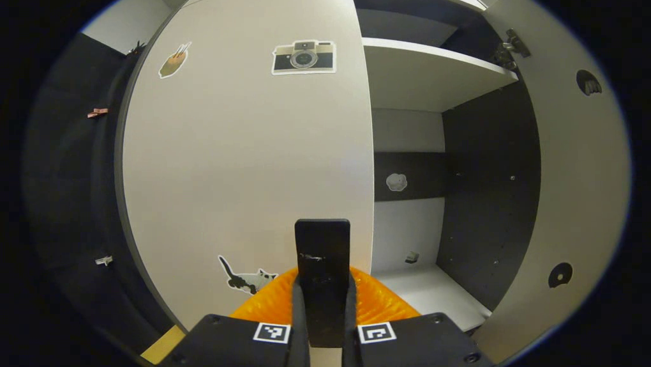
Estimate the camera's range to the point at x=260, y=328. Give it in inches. 2.3 in
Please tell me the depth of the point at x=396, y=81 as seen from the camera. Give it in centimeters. 27.2 cm
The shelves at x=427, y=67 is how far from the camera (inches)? 8.3 in
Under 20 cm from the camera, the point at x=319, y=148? yes
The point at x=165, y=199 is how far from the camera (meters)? 0.145 m
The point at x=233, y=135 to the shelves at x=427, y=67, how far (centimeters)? 26.0 cm
